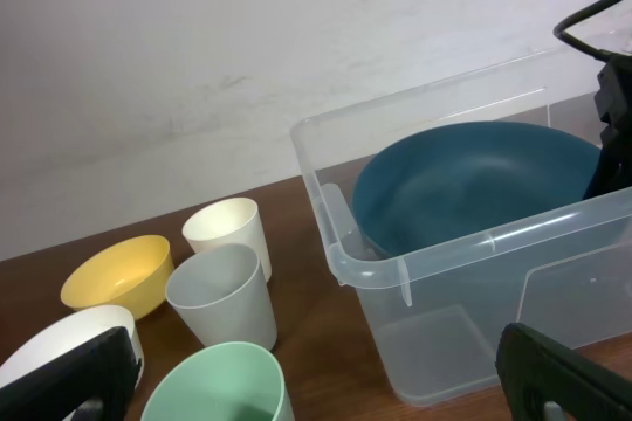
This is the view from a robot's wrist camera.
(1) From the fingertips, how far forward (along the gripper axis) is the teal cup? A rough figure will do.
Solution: The teal cup is 9 cm ahead.
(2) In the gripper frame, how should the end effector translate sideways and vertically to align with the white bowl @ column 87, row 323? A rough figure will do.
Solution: Move 22 cm to the left and 18 cm down.
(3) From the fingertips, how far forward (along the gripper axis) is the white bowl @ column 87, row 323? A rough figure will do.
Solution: The white bowl is 20 cm ahead.
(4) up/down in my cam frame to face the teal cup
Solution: Shift down, then it points at the teal cup.
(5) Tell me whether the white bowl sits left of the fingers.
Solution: Yes.
